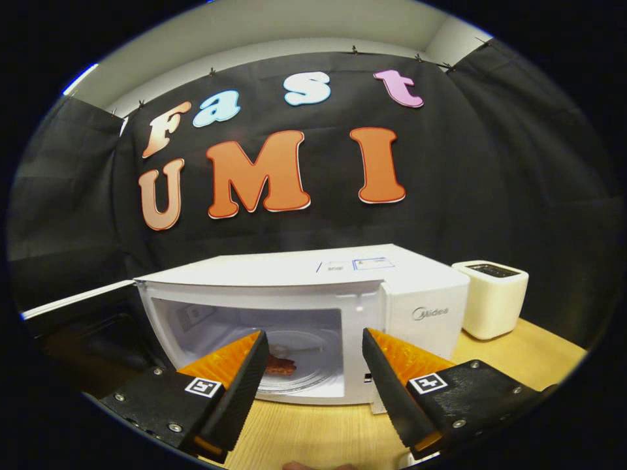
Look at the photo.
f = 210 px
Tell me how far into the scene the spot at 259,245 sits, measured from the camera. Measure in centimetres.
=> 64.3 centimetres.
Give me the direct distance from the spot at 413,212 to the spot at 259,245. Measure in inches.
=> 19.9 inches.
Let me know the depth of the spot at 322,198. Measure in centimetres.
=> 62.2 centimetres.
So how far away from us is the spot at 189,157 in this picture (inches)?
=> 25.1 inches.
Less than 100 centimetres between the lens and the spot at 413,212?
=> Yes.
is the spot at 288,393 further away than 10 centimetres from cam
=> Yes.
